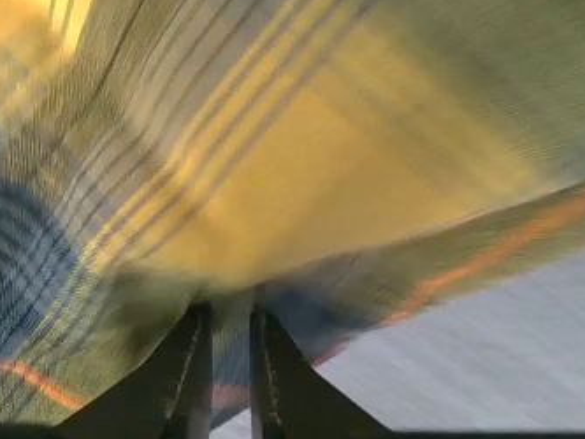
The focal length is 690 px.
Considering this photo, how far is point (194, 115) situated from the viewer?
12.2 cm

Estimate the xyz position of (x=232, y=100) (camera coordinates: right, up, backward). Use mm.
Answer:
(-11, 21, -121)

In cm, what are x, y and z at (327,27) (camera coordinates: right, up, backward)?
(0.6, 3.2, -11.5)

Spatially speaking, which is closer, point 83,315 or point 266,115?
point 266,115

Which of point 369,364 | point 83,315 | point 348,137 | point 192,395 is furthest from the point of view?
point 369,364

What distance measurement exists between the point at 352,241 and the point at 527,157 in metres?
0.036

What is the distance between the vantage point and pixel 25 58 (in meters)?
0.122

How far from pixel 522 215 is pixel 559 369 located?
0.060 meters

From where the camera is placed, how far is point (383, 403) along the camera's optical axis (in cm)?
18.7

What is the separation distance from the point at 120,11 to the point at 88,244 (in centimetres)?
5.0

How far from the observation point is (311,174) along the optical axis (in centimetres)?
12.9

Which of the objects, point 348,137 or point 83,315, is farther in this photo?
point 83,315

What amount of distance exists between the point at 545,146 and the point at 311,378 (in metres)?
0.062

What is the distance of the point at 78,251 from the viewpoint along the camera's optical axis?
5.57 inches

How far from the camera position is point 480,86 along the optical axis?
0.122 meters

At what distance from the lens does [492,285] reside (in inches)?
6.25

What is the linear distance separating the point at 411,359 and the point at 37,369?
9.4 centimetres

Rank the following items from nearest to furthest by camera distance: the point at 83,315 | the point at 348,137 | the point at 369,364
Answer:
the point at 348,137, the point at 83,315, the point at 369,364

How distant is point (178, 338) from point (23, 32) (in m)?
0.061

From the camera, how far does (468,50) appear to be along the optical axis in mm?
118

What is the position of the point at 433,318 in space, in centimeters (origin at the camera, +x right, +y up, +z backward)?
(3.4, -2.4, -16.9)

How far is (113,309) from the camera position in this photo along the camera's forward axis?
151 millimetres
